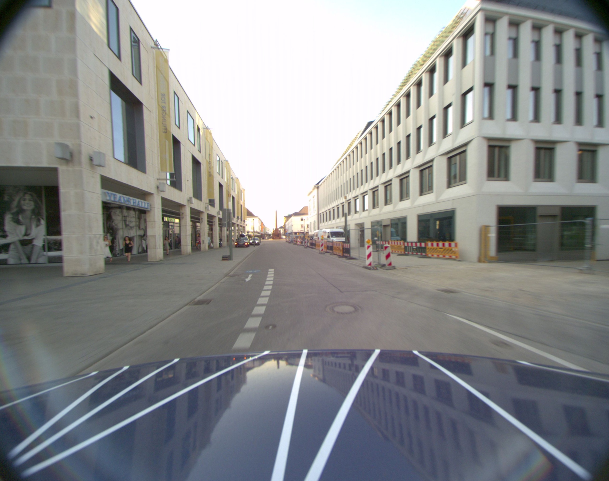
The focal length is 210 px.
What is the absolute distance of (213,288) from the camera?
7.49m

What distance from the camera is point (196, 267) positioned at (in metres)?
12.1

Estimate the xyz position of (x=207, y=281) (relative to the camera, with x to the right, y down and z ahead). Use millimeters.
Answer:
(-3877, 1516, 8458)

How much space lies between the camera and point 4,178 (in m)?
9.06

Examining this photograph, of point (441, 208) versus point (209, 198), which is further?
point (209, 198)

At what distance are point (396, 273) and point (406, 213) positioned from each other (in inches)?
371

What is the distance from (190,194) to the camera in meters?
19.3

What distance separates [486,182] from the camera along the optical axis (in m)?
11.3

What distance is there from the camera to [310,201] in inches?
2230

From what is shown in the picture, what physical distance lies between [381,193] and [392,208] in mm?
2579

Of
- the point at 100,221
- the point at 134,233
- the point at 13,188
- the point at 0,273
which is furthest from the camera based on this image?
the point at 134,233

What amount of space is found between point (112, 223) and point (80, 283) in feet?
27.5

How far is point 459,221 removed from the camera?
1224cm

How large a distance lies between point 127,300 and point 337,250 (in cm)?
1283

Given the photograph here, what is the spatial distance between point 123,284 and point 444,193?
17.0 m

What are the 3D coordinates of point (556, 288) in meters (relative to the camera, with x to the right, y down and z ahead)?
(7.62, 1.40, 6.51)

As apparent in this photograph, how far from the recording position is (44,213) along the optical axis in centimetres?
1094

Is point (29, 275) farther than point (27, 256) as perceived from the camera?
No

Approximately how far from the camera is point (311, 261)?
14.0 metres

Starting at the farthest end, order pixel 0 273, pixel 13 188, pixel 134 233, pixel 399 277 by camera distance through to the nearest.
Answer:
1. pixel 134 233
2. pixel 13 188
3. pixel 0 273
4. pixel 399 277

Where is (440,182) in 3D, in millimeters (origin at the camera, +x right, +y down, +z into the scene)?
(8574, -3827, 13615)

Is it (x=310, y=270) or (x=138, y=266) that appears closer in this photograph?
(x=310, y=270)

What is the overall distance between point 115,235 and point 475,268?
21329mm
